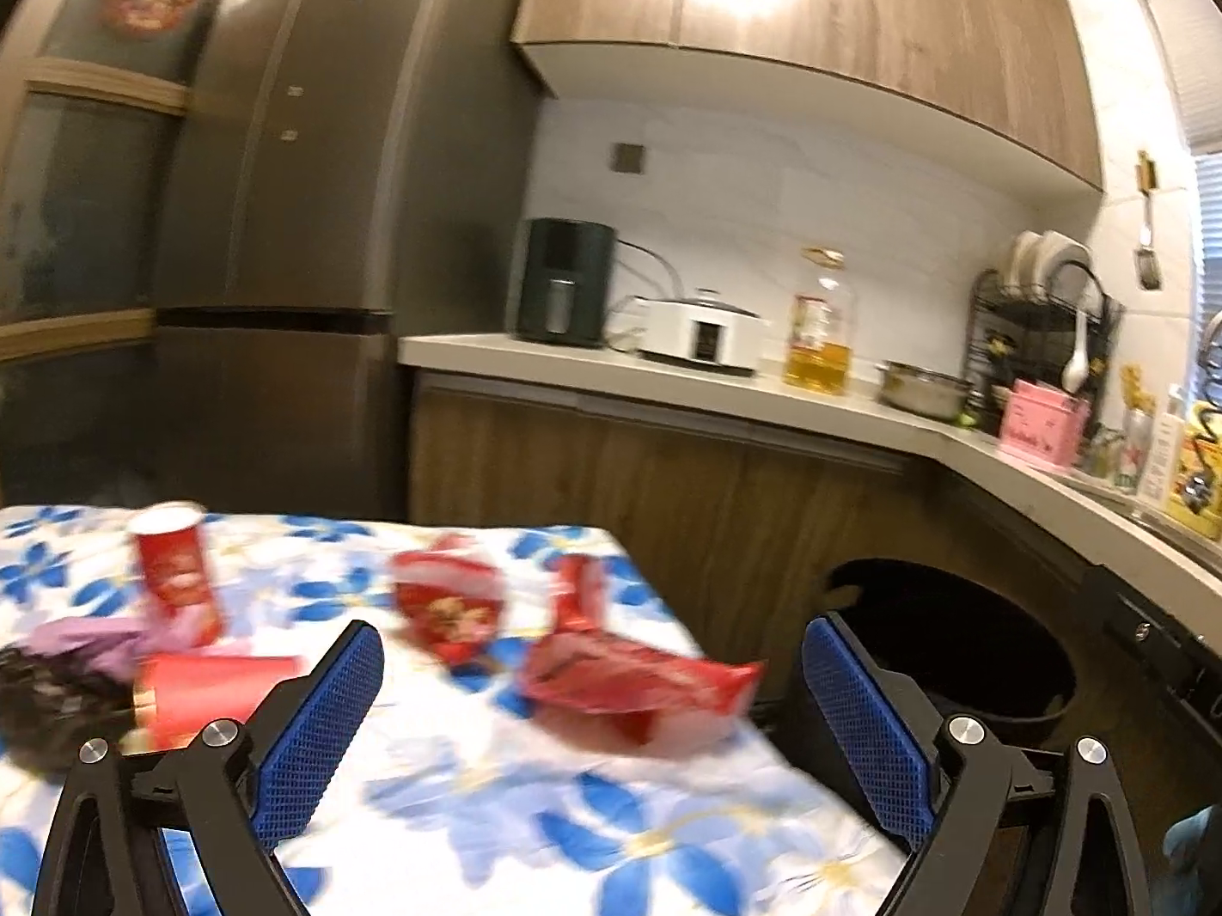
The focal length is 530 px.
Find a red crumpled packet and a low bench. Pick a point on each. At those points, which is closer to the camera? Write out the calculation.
Red crumpled packet: at (450, 608), depth ~ 30.3 cm
Low bench: at (463, 862), depth ~ 17.8 cm
Compare the depths: 17.8 < 30.3
Closer: low bench
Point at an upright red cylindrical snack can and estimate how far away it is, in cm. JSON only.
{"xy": [175, 574], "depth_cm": 23.2}
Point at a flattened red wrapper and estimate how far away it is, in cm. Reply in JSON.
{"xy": [635, 686], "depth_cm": 26.3}
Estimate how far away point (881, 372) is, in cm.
122.8
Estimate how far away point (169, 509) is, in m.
0.25
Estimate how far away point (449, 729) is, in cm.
25.2
